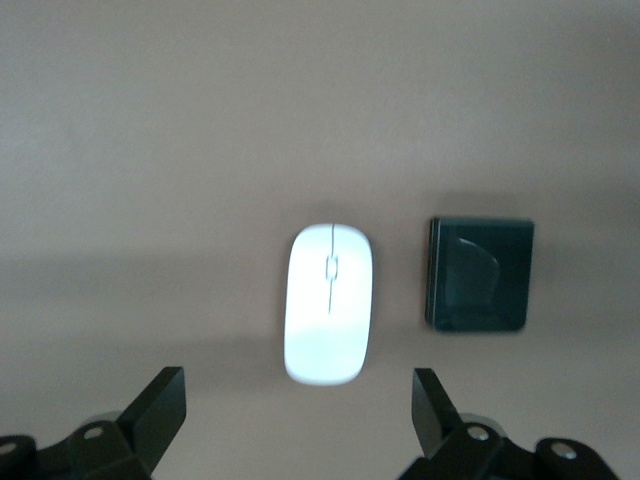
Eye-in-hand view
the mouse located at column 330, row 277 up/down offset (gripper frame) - 3 centimeters up
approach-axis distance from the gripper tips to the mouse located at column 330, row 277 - 10 centimeters
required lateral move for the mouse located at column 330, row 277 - right
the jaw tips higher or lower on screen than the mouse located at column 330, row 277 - lower
